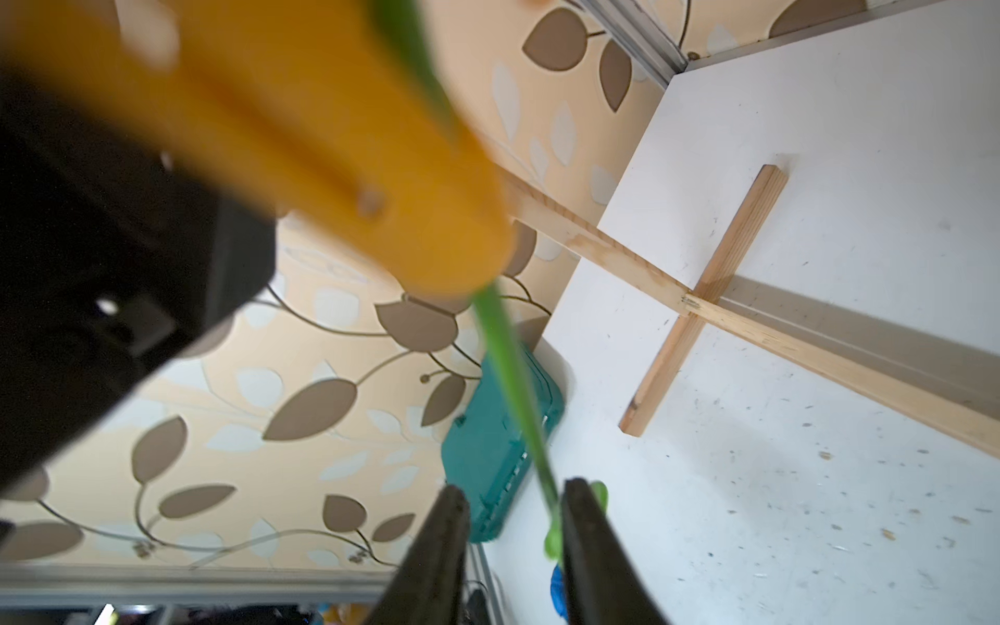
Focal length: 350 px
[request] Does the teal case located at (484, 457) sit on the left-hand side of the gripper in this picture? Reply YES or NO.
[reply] YES
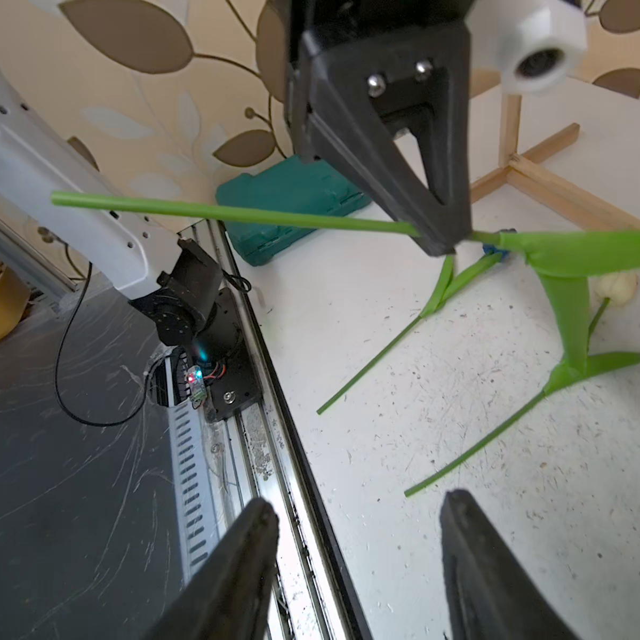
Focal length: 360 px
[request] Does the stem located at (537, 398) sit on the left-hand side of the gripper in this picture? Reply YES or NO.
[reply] NO
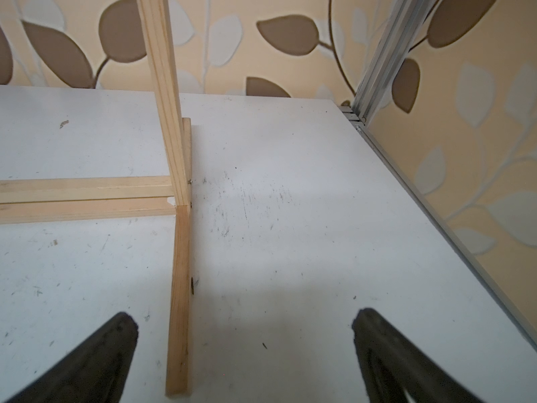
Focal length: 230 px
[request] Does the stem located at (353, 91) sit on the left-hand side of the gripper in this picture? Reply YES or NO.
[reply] NO
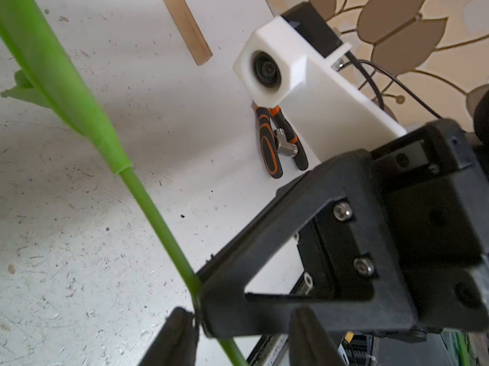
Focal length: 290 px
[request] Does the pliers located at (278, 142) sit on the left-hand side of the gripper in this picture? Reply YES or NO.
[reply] NO
